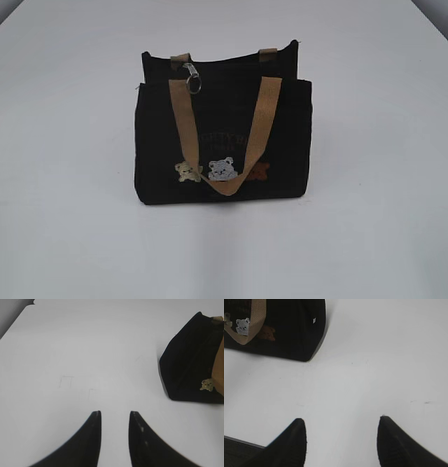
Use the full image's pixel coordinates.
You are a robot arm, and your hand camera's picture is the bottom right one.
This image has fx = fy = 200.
The separation between the fingertips and the bag at (285, 328) measures three hundred five millimetres.
